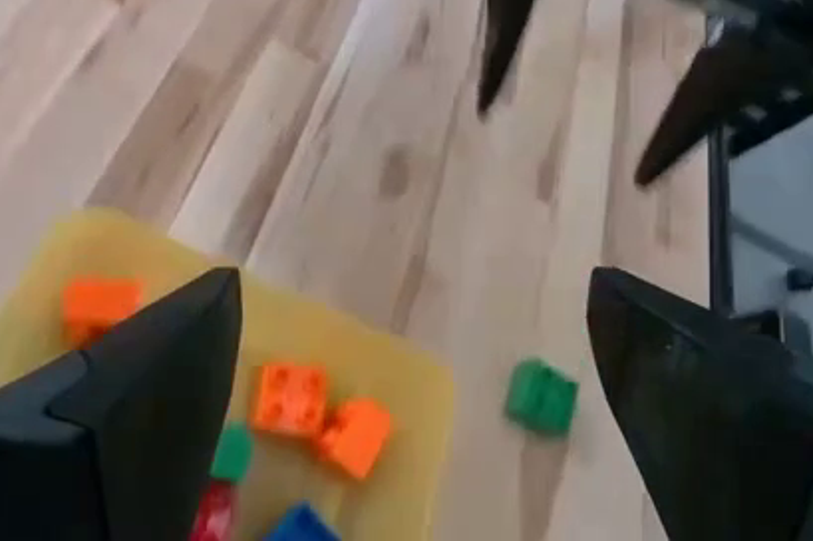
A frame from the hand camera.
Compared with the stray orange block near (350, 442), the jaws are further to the right in the image.
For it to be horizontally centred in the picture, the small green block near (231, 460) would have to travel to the right.
